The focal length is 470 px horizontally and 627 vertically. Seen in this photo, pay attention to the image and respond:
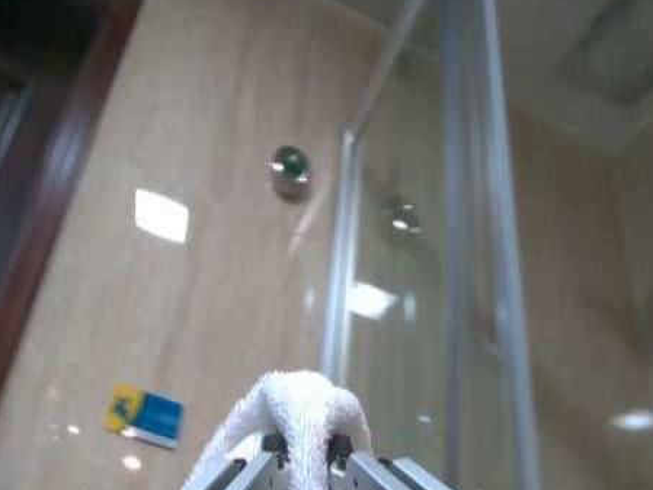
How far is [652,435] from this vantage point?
1.175 meters

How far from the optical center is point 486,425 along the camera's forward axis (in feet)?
1.488

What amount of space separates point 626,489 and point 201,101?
1146 mm

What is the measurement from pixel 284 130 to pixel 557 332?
0.748 m

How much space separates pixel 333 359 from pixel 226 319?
0.209m

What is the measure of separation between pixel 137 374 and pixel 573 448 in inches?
36.49

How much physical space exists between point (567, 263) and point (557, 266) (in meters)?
0.040

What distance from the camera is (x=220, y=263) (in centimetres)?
91.6

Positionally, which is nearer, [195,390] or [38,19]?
[195,390]

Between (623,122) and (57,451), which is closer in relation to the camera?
(57,451)

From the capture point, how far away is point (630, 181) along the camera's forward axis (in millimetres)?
1462

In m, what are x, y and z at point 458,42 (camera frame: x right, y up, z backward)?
(0.187, 0.216, -0.718)

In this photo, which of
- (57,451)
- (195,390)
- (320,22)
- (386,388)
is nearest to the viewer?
(57,451)

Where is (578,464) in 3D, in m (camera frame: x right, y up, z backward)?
(0.542, -0.359, -1.054)

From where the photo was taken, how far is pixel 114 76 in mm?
1000

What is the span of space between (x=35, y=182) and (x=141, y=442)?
16.99 inches

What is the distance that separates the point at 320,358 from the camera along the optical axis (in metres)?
0.884

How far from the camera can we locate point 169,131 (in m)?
1.002

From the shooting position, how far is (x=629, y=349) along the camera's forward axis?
1262mm

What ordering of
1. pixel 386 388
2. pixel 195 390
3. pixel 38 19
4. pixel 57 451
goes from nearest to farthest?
1. pixel 57 451
2. pixel 195 390
3. pixel 386 388
4. pixel 38 19

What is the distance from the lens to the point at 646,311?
1.297m

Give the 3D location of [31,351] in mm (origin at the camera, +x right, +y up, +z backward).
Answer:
(-492, -131, -733)

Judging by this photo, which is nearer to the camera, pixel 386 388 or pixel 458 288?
pixel 458 288
